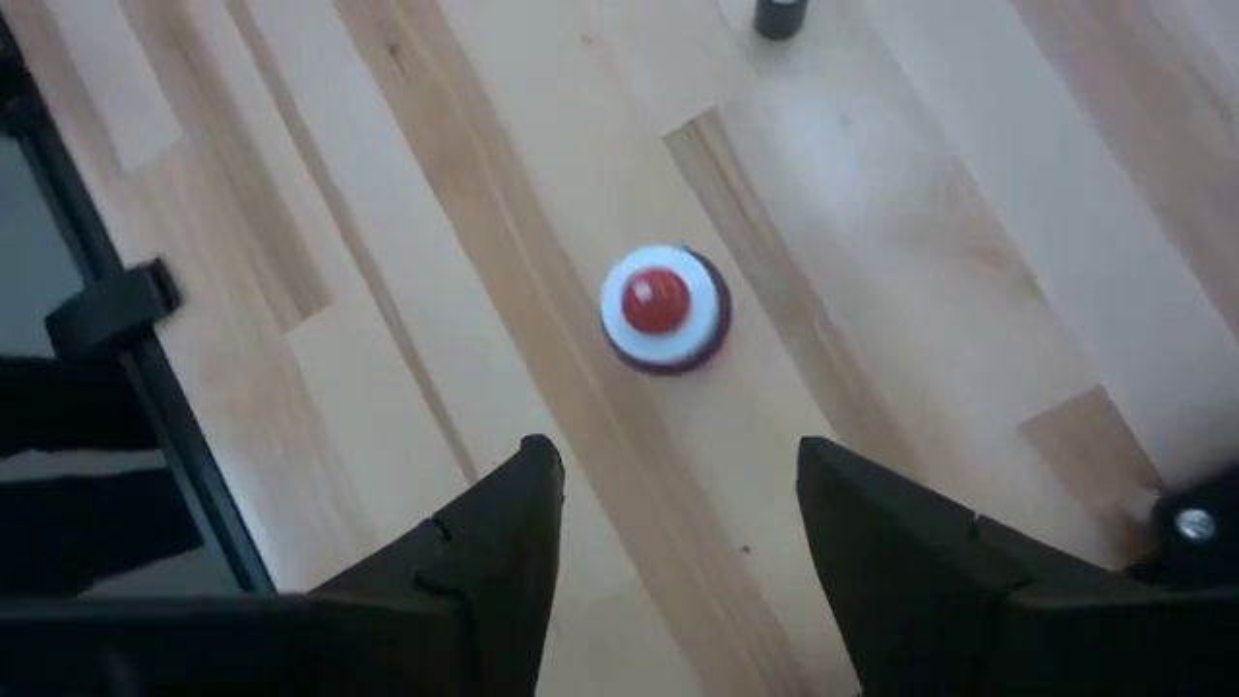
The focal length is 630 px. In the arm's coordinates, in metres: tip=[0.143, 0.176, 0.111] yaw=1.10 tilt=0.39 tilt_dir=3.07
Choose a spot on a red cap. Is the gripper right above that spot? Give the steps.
Red cap: pixel (661, 306)
Spot straight below the gripper: (704, 399)
Gap right in the picture ≈ -0.006 m
Gap up in the picture ≈ 0.028 m
Picture right, in the arm's axes = (cos(yaw), sin(yaw)) = (cos(1.10), sin(1.10)) = (0.454, 0.891)
Picture up, in the arm's axes = (-sin(yaw), cos(yaw)) = (-0.891, 0.454)
Move = gap right × picture right + gap up × picture up = -0.006 × (0.454, 0.891) + 0.028 × (-0.891, 0.454) = (-0.028, 0.007) m
New position = tip + move = (0.143, 0.176) + (-0.028, 0.007) = (0.115, 0.183) m
Distance to move = √((-0.028)² + 0.007²) = 0.029 m
Lined up (within 0.02 m)? 0.029 ≥ 0.02, so no
